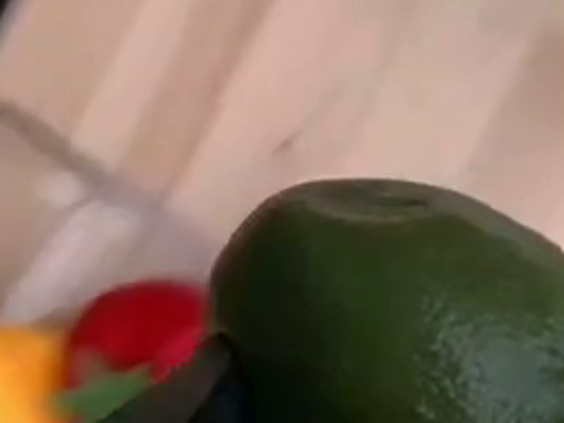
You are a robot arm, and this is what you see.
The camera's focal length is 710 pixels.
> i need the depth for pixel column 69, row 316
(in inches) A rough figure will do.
11 in
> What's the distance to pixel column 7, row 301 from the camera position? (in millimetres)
290 mm
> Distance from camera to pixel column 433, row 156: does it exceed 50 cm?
no
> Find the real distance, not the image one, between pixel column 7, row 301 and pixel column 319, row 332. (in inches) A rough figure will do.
9 in
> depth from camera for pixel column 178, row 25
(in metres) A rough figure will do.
0.29 m
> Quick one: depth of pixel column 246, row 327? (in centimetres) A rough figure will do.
10 cm
